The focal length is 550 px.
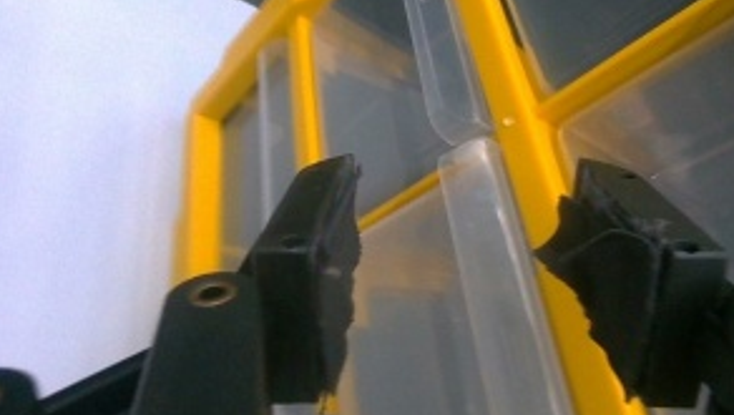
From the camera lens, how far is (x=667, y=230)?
0.074 meters

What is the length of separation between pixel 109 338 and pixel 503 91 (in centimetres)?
21.0

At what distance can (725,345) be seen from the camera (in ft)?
0.225

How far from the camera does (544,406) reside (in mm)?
121

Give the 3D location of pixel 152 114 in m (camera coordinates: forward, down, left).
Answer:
(0.323, -0.054, 0.124)

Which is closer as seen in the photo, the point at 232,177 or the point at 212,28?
the point at 232,177

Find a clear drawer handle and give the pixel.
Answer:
[491, 287]

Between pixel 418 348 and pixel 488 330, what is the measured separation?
0.130 feet

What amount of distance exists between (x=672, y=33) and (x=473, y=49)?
0.058 meters

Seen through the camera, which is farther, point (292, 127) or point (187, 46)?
point (187, 46)

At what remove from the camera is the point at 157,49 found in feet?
1.132

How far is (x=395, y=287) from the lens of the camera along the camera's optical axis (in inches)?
7.03

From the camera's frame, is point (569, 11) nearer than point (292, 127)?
Yes

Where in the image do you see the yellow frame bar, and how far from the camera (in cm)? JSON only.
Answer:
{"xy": [506, 86], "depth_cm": 15.1}

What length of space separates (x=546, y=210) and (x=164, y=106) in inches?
10.38

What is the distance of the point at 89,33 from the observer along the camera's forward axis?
0.319 m

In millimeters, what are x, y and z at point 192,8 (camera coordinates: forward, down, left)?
(378, -138, 120)

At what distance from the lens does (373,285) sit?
0.616ft

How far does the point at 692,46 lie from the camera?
0.394 ft
